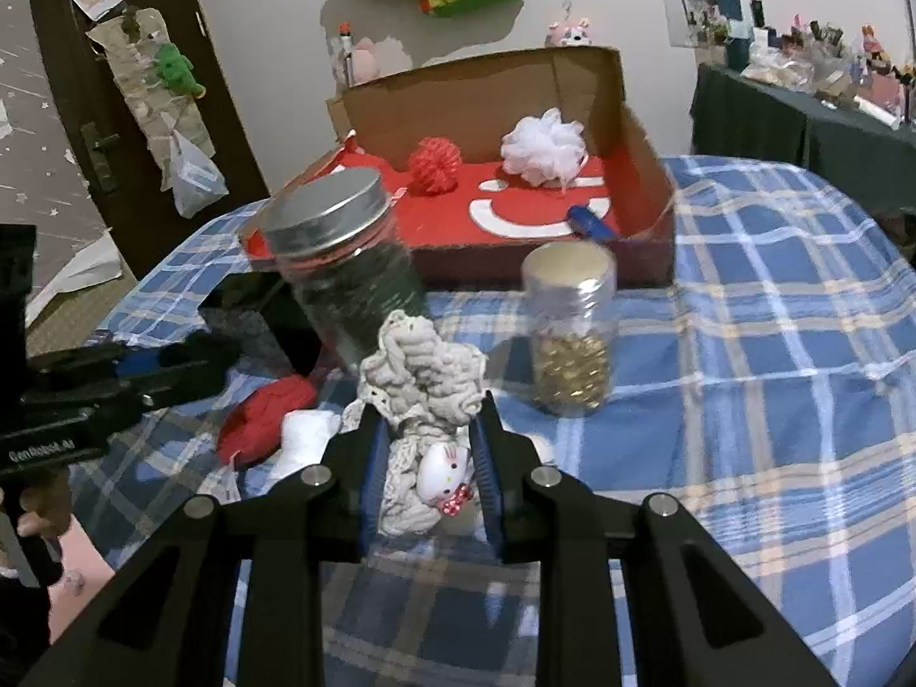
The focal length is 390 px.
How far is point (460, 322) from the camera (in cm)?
25.8
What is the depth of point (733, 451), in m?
0.135
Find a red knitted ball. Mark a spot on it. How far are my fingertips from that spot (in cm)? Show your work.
Where the fingertips would meet: at (431, 411), depth ≈ 12.9 cm
Red knitted ball: at (435, 163), depth ≈ 40.0 cm
Ahead = object depth - fingertip depth = 40.0 - 12.9 = 27.1 cm
Right of the fingertips ≈ 0.7 cm
Down from the fingertips ≈ -18.5 cm
Distance = √(ahead² + right² + down²) = √(27.1² + 0.7² + (-18.5)²) = 32.8 cm
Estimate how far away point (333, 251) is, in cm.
14.5
